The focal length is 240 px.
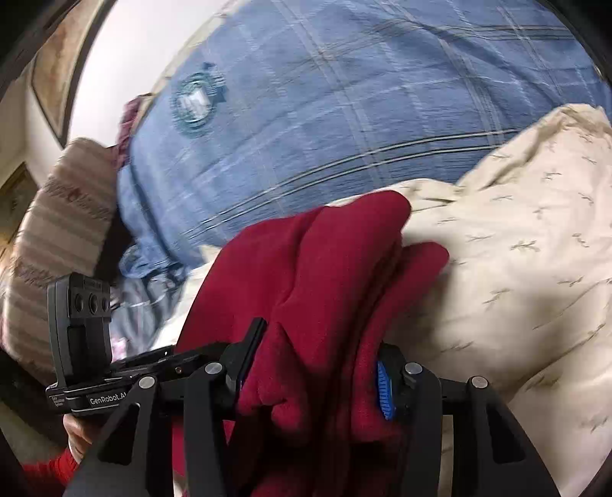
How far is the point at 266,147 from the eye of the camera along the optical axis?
1.032 feet

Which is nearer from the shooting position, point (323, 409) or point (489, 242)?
point (323, 409)

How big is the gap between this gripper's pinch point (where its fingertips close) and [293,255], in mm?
50

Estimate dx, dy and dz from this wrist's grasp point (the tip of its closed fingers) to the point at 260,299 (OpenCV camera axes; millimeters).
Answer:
(-34, -11, 22)

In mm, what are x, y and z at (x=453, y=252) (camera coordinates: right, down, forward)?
(125, -8, 179)

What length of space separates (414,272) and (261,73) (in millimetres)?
335

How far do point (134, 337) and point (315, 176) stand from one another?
0.57 metres

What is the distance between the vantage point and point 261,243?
0.20 m

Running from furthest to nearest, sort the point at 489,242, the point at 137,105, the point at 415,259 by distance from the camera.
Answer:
1. the point at 137,105
2. the point at 489,242
3. the point at 415,259

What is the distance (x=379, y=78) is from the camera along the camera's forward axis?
203 mm

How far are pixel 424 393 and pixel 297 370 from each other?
46 mm

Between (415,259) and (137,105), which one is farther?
(137,105)

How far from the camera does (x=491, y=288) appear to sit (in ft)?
0.44

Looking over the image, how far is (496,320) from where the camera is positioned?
0.12 meters

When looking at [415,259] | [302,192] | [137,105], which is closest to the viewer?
[415,259]

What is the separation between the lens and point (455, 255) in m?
0.17

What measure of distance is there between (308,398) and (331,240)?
0.274 ft

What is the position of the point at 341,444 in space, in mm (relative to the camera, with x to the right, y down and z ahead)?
(11, 68, 67)

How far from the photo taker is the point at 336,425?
0.239ft

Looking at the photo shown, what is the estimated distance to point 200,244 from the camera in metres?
0.47

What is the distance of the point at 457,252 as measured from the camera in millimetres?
175

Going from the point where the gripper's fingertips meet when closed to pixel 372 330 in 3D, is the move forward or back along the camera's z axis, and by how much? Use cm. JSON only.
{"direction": "back", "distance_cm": 3.3}

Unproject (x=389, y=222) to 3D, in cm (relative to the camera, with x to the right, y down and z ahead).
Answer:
(4.3, -2.1, 12.1)

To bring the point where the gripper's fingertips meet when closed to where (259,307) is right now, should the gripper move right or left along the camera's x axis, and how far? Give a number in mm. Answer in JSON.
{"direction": "left", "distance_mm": 34}

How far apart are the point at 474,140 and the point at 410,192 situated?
4.14 inches

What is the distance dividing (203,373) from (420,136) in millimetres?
286

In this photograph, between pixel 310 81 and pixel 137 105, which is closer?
pixel 310 81
